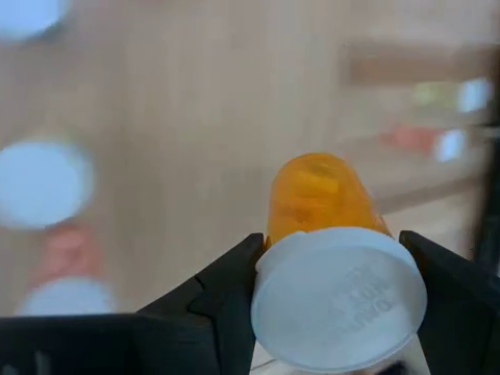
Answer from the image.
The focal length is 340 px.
1. If you spun the picture half a turn, which of the white cap at (x=340, y=306) or the orange bottle at (x=321, y=201) would sit higher in the frame? Answer in JSON.
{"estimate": "the white cap"}
2. Which of the orange bottle at (x=321, y=201) or the white cap at (x=340, y=306) leaves more empty space between itself and the bottom of the image? Answer in JSON.
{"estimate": "the orange bottle"}
3. Suppose someone pokes the white cap at (x=340, y=306) so it slides left in the picture; does it go away from the centre or toward the centre of the frame? Answer in JSON.
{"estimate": "toward the centre"}
